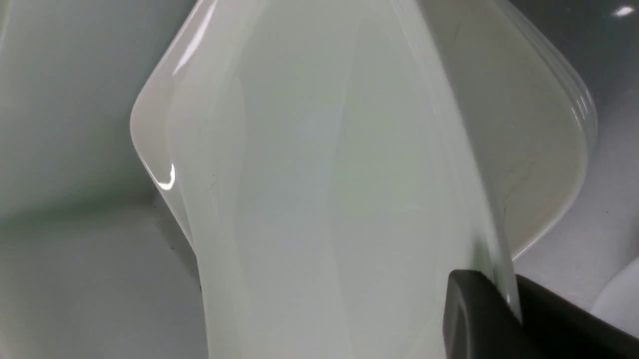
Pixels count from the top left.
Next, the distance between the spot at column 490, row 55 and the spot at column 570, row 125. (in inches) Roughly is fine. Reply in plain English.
Going straight from the spot at column 490, row 55 to the spot at column 570, row 125 covers 2 inches.
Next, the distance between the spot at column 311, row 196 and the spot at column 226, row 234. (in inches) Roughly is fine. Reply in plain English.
Going straight from the spot at column 311, row 196 to the spot at column 226, row 234 covers 3 inches.
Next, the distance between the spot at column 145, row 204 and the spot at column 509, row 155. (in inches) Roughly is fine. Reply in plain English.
Going straight from the spot at column 145, row 204 to the spot at column 509, row 155 covers 13 inches.
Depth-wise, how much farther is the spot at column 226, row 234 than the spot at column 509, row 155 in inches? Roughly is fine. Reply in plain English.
The spot at column 226, row 234 sits deeper in the scene than the spot at column 509, row 155, by 3 inches.
